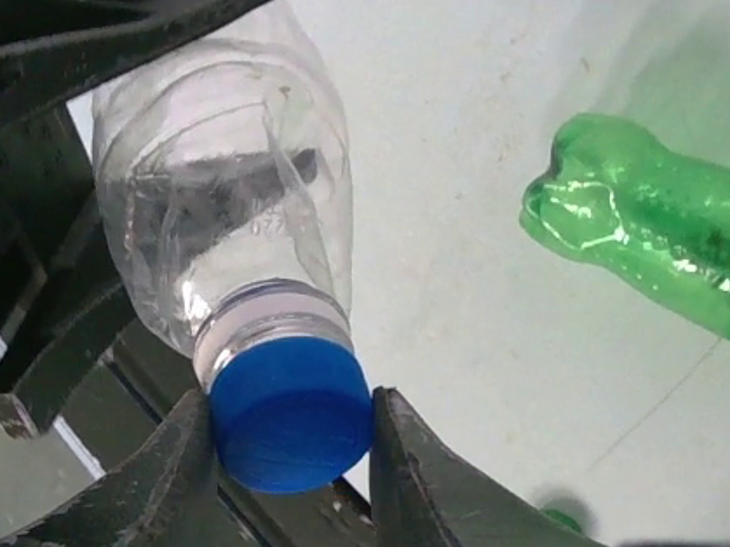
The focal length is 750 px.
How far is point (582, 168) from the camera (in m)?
0.295
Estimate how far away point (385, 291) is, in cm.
40.2
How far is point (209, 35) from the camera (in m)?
0.194
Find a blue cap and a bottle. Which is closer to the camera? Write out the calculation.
Blue cap: pixel (290, 389), depth ≈ 12.7 cm
Bottle: pixel (638, 209), depth ≈ 28.8 cm
Comparison: 12.7 < 28.8
Closer: blue cap
